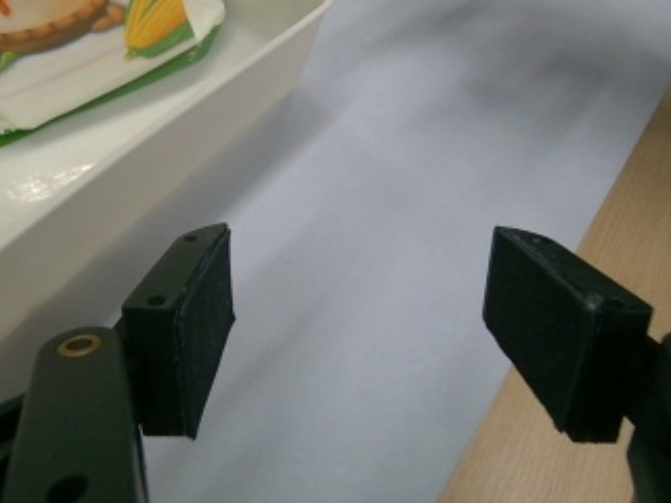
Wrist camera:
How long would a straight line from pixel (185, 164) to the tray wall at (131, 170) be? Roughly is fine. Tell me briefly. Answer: distance from pixel (185, 164) to the tray wall at (131, 170) is roughly 4 cm
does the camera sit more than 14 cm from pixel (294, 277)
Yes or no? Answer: Yes
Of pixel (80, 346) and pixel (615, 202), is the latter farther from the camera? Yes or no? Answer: Yes
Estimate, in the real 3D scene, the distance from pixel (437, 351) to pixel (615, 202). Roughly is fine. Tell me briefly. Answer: Going straight from pixel (437, 351) to pixel (615, 202) covers 18 cm.
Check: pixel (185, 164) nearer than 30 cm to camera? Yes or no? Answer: Yes
